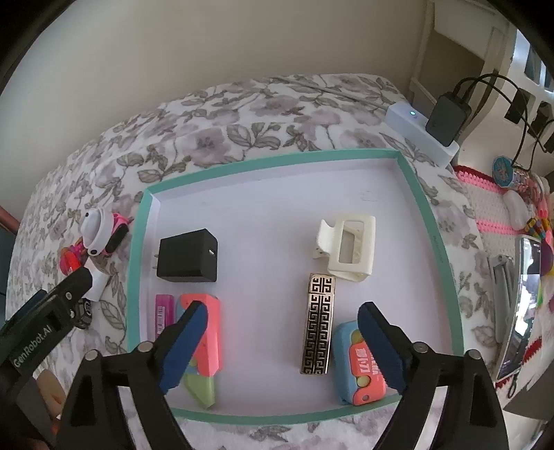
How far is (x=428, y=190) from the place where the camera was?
0.671 ft

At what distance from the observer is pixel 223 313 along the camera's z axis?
175mm

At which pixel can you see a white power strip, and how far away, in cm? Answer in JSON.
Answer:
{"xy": [416, 128], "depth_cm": 21.4}

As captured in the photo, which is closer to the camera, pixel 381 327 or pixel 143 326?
pixel 381 327

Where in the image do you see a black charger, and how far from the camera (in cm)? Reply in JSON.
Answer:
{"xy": [189, 256], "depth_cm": 16.5}

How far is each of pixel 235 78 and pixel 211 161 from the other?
0.269 meters

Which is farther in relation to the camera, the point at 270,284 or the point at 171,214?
the point at 171,214

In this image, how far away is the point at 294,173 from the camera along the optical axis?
8.60 inches

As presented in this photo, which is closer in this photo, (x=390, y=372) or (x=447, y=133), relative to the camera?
(x=390, y=372)

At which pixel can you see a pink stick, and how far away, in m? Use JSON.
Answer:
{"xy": [164, 312], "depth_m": 0.168}

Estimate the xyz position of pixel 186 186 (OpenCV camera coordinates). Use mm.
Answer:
(-104, -64, 214)

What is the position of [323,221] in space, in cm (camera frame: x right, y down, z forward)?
(3.3, -1.8, 16.2)

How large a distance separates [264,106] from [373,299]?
11.93 inches

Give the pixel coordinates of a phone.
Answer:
(519,312)

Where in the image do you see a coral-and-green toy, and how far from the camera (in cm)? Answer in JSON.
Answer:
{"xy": [208, 346], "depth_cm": 14.6}

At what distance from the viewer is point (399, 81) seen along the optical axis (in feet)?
1.115

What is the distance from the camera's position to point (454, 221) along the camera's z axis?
187 millimetres

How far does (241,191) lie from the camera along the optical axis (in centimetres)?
21.9

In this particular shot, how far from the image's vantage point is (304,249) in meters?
0.190

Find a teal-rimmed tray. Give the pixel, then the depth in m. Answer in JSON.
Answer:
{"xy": [277, 159], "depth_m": 0.201}

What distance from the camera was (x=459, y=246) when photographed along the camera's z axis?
17.6 centimetres

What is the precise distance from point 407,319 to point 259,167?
0.204 metres

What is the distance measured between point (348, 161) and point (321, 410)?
23.7 cm
